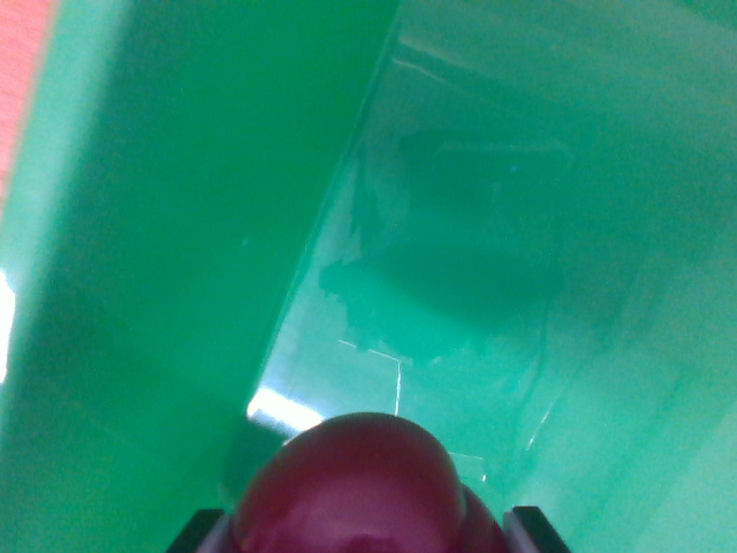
Q1. In this picture, how far from the camera is the spot at 37,376? Use a full sentence.
A1. The z-distance from the camera to the spot at 37,376 is 126 mm.

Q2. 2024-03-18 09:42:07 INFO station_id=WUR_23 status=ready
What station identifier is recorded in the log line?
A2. WUR_23

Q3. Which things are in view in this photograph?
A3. A green plastic container, a rounded, glossy dark red object, dark tips at the lower edge and a reddish surface in the upper left corner are in view.

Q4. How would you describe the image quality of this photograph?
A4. The image is somewhat soft and grainy, with bright glare in places.

Q5. Could you estimate how far the green bin located at 174,229 is from the camera? Use a full sentence.
A5. The green bin located at 174,229 sits 148 mm from the camera.

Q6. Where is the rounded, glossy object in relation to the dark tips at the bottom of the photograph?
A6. The rounded object is between the two dark tips.

